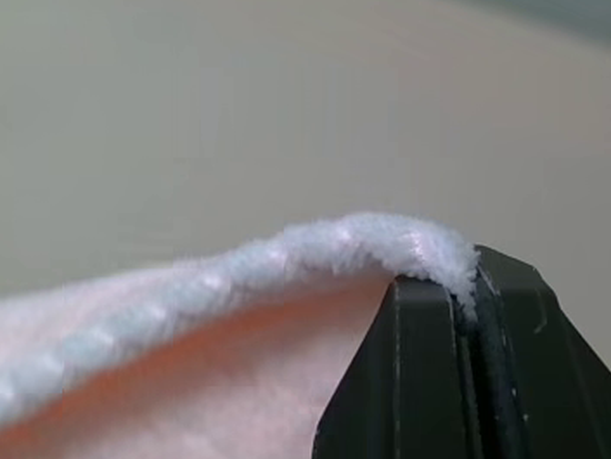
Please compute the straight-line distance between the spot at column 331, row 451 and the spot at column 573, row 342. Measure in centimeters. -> 2.8
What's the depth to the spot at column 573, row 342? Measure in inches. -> 2.8
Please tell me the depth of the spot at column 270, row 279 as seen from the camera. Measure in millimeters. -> 105
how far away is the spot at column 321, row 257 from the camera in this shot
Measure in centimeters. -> 9.8
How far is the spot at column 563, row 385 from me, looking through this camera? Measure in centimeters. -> 6.5
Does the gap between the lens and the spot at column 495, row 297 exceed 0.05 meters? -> Yes.
